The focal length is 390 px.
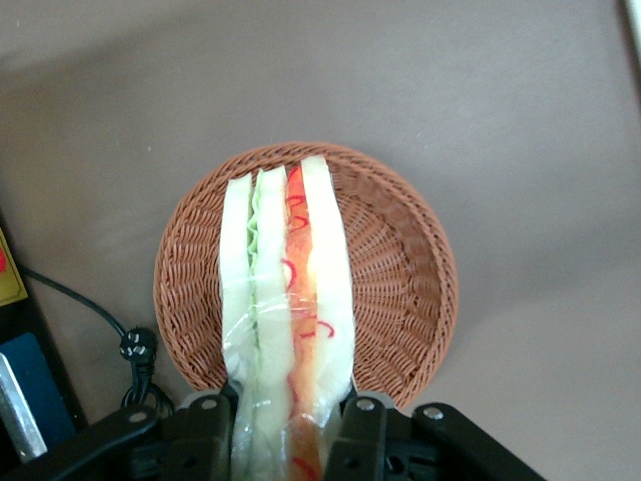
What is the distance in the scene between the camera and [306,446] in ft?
0.366

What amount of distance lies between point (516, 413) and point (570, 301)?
0.458ft

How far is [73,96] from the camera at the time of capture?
413 mm

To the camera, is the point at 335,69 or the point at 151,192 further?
the point at 151,192

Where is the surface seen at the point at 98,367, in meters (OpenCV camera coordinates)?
(-0.264, 0.143, 0.454)

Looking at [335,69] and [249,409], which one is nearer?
[249,409]

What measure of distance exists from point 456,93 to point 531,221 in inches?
6.07

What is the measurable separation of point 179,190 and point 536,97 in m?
0.382

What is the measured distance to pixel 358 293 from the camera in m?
0.407

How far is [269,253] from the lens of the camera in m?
0.149

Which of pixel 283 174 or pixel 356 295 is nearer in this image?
pixel 283 174

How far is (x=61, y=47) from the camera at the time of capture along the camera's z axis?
1.333 feet

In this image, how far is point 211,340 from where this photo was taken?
1.378ft

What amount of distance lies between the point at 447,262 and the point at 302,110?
0.689 feet

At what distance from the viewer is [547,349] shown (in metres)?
0.423

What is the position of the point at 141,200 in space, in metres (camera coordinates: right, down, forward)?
(-0.199, -0.049, 0.424)

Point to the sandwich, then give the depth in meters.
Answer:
(289, 300), 0.138 meters

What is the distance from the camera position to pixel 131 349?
42.0cm
